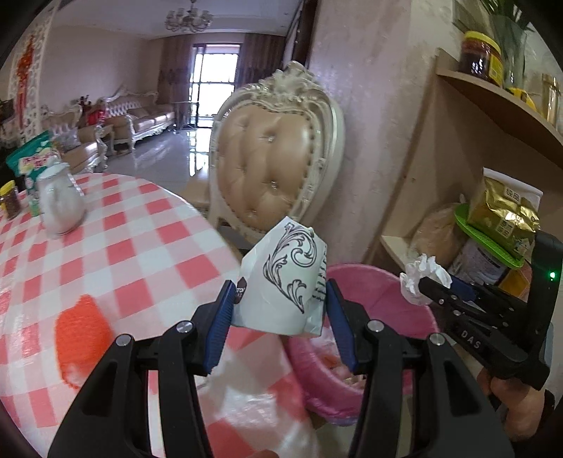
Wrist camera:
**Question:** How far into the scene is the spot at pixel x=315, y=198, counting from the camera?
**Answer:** 489 millimetres

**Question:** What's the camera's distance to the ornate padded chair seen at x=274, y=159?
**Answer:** 529 millimetres

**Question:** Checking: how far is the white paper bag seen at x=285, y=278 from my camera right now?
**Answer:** 104 millimetres

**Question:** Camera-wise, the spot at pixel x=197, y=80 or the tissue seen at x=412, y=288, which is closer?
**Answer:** The tissue seen at x=412, y=288

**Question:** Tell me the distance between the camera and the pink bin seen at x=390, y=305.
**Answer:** 367 millimetres

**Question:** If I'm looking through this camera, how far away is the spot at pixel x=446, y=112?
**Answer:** 269 millimetres

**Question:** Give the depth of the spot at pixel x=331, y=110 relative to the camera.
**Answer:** 427 millimetres

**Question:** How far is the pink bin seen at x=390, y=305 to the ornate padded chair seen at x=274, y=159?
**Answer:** 431 millimetres

